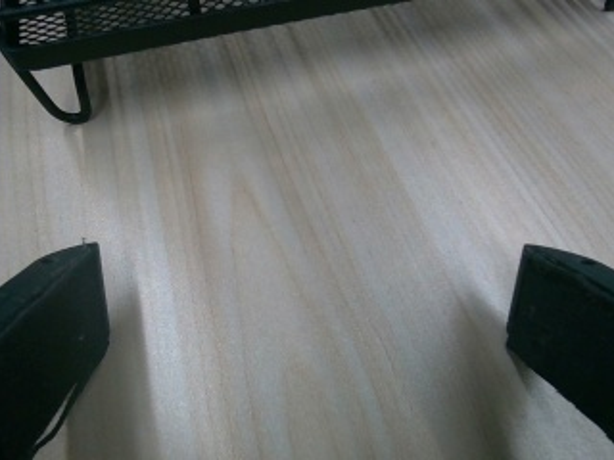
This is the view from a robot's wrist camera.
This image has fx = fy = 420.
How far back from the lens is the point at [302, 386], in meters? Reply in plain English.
From the viewpoint of this photo, the point at [302, 386] is 0.12m away.

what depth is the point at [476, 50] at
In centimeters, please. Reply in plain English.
The point at [476, 50] has a depth from the camera of 19cm.

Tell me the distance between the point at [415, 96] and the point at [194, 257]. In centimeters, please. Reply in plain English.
Measured in 3D, the distance from the point at [415, 96] to the point at [194, 257] is 11cm.

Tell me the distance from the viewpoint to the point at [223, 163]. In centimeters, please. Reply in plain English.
In camera coordinates, the point at [223, 163] has a depth of 16cm.

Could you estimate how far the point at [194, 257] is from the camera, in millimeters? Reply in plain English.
Along the camera's viewing axis, the point at [194, 257] is 140mm out.

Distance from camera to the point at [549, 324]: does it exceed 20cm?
no

